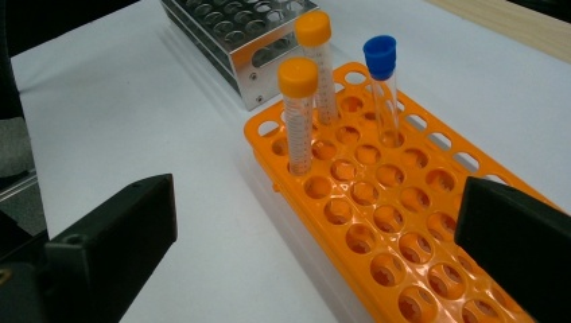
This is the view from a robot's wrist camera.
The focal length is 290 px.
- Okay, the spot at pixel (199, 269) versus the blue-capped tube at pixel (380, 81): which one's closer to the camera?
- The blue-capped tube at pixel (380, 81).
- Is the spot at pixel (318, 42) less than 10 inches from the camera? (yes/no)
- Yes.
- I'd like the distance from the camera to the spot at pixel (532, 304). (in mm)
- Approx. 68 millimeters.
